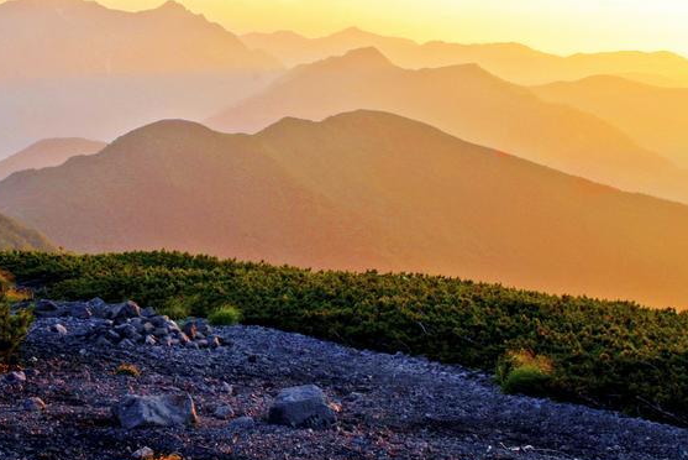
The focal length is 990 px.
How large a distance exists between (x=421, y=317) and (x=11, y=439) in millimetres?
11694

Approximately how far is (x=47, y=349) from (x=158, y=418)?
17.8 feet

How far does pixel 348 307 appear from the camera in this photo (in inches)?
947

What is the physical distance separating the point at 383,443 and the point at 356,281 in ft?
45.0

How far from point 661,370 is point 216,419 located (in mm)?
8141

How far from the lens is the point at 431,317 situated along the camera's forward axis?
74.4 ft

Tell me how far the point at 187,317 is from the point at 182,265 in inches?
310

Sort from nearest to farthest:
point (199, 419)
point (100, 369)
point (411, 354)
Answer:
point (199, 419) → point (100, 369) → point (411, 354)

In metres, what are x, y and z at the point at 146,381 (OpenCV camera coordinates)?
(-3.49, 2.68, 17.48)

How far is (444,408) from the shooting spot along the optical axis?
17.4m

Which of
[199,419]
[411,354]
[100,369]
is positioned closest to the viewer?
[199,419]

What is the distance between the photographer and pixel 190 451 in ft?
41.9

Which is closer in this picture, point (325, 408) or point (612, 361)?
point (325, 408)

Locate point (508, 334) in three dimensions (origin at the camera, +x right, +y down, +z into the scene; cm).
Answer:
(344, 220, 2170)

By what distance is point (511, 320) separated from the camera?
2262 cm

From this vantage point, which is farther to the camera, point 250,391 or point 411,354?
point 411,354

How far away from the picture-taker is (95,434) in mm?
13215

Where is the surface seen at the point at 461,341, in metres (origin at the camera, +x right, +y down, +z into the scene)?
(2.43, 2.34, 21.42)

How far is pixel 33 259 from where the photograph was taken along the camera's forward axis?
1176 inches

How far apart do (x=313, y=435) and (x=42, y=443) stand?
3851mm

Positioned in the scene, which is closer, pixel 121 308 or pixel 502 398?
pixel 502 398

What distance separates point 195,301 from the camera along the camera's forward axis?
24954 millimetres

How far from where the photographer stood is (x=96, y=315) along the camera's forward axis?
22.3m
